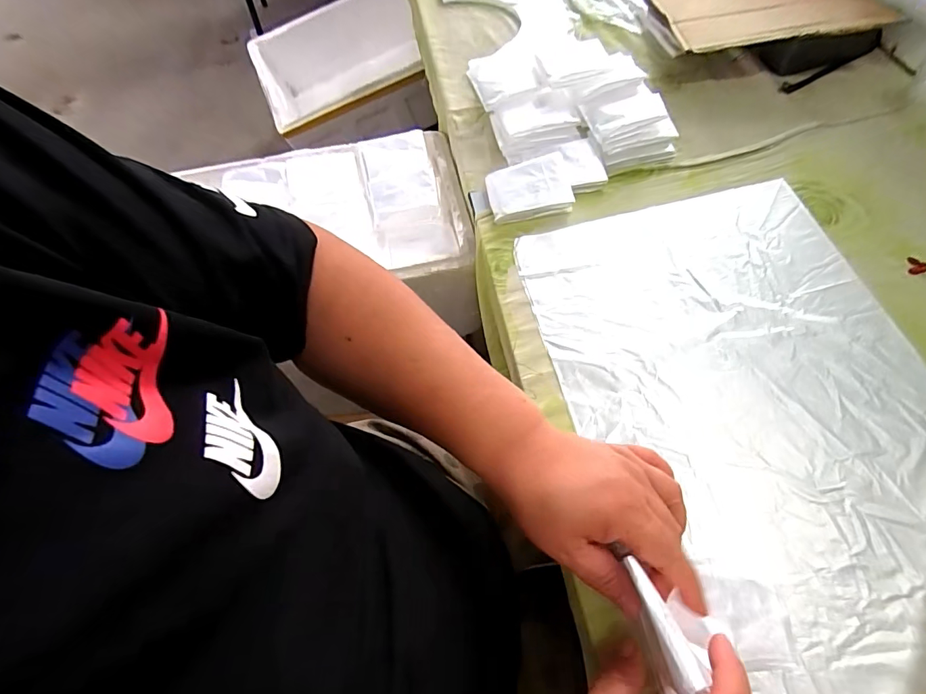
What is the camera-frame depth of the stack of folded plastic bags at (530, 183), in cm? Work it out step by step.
Edge pixels: (489, 203), (569, 179)
True span across the view ≈ 9.2 cm
Span in the image = √((569 - 489)² + (203 - 179)²) = 84 px
Focal length ≈ 440 px
Distance from the camera = focal length · true span / span in the image = 440 · 9.2 / 84 = 48.2 cm
